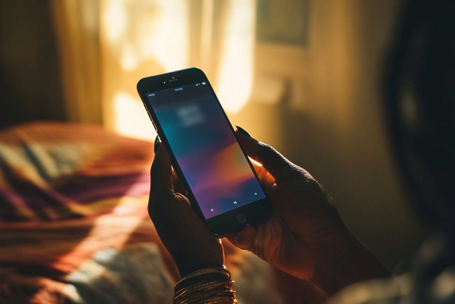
**Question:** I'd like the real length of the black smartphone, please.
**Answer:** 13.2 cm

